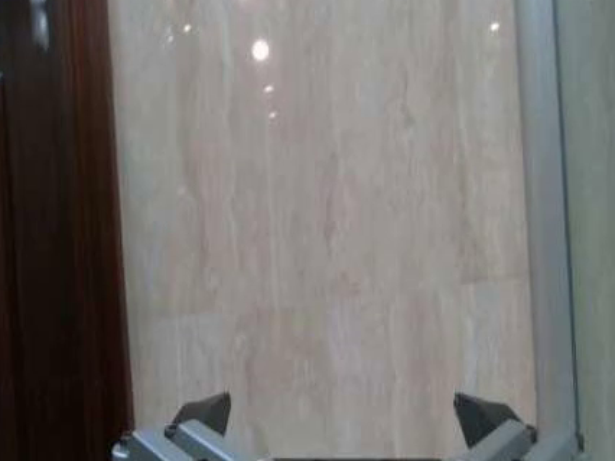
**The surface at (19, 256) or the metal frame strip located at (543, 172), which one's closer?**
The metal frame strip located at (543, 172).

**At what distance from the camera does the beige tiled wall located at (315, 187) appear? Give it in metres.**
0.587 metres.

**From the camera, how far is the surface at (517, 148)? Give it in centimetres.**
59.6 centimetres.

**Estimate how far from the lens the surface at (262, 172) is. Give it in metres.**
0.586 metres.

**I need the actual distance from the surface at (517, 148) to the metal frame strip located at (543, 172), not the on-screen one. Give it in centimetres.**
4.4 centimetres.

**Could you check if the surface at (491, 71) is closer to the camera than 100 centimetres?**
Yes.

